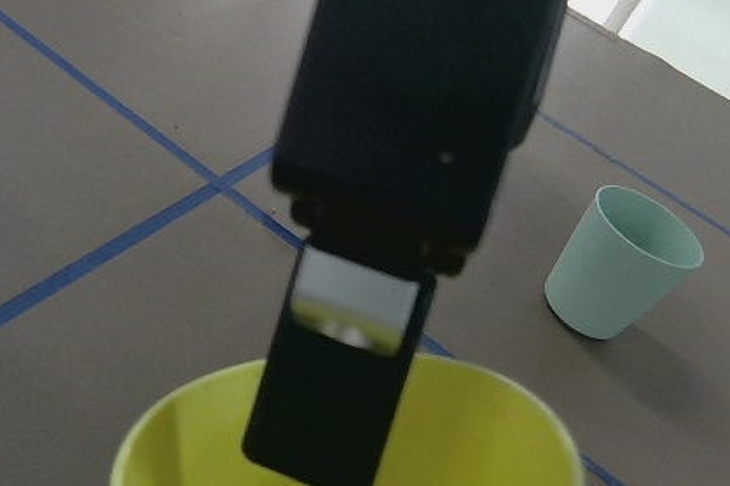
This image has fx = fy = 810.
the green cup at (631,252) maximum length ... 10.1 cm
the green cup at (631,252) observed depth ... 50.0 cm
